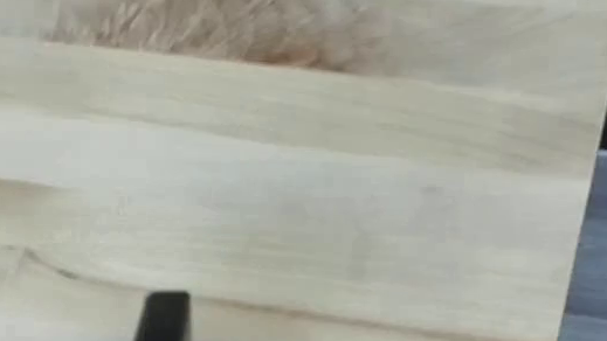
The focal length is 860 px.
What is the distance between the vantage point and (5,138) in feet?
1.628

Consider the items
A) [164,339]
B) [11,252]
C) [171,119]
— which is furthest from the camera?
[11,252]

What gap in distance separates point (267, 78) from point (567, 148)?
16.3 centimetres

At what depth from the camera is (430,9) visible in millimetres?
450

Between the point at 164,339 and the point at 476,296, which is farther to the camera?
the point at 476,296

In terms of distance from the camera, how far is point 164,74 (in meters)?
0.475

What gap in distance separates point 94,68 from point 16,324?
172mm

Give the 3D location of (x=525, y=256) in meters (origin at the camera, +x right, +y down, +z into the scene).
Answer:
(0.121, 0.048, 0.474)

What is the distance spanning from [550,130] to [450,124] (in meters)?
0.051

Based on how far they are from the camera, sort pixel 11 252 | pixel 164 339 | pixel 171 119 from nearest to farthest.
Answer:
pixel 164 339 → pixel 171 119 → pixel 11 252

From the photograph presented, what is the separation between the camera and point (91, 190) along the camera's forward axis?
19.58 inches

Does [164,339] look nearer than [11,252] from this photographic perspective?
Yes

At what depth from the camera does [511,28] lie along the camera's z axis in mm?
447

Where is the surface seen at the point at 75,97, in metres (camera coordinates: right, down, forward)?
(-0.129, -0.041, 0.485)

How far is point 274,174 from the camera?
48.1cm

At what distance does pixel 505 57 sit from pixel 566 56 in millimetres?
30

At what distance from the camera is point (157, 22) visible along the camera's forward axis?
46.9 centimetres

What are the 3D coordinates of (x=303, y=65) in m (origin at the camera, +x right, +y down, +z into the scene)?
(0.000, -0.055, 0.465)

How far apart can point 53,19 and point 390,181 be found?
206mm

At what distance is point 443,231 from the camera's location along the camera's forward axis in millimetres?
477

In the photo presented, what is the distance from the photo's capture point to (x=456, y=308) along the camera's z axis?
487mm

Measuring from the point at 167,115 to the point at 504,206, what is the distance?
7.54 inches
